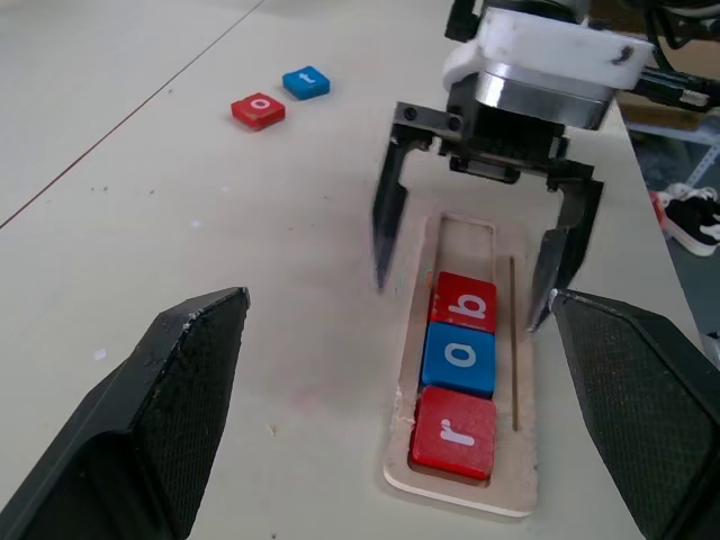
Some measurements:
The spot at (224, 303) and the spot at (519, 96): which one is nearer to the camera? spot at (224, 303)
Estimate the real-world distance between the spot at (161, 478) and the long light-wood tray at (462, 371). Report lengths in m. It may not be in the frame, in which case answer "unknown". 0.147
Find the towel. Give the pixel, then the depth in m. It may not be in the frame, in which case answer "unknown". unknown
